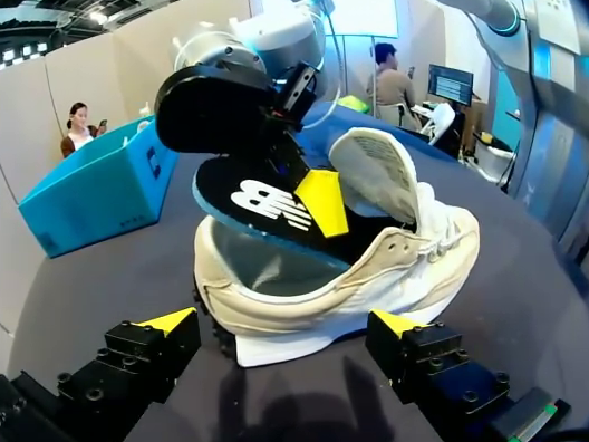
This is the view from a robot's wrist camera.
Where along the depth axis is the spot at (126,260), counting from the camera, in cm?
28.0 cm
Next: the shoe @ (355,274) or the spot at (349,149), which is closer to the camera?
the shoe @ (355,274)
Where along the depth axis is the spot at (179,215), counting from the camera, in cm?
35.5 cm
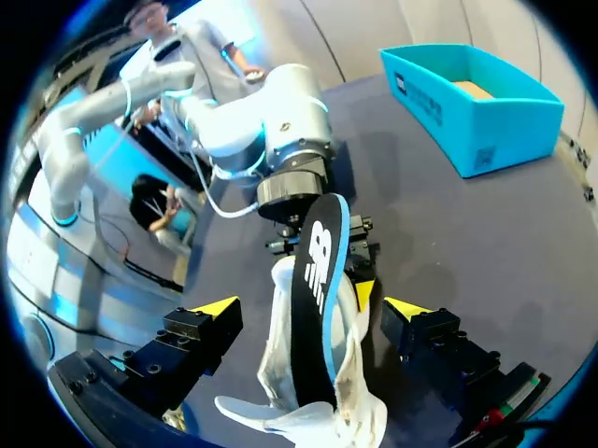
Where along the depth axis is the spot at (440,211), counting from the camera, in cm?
23.9 cm
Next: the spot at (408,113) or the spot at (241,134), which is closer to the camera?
the spot at (241,134)
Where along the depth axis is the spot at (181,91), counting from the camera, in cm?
35.5 cm
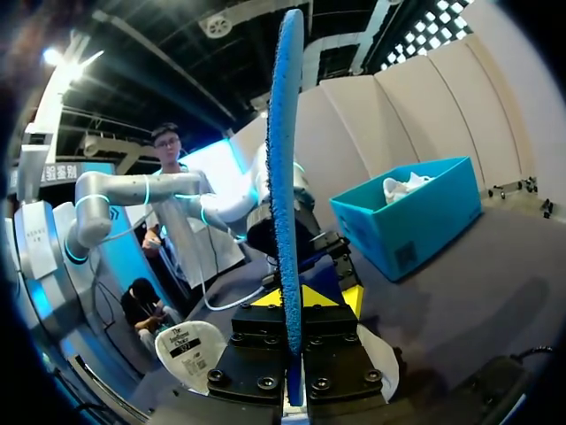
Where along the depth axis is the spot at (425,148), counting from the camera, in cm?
163.8 cm
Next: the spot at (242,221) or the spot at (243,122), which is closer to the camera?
the spot at (242,221)
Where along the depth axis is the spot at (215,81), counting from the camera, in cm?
364.3 cm
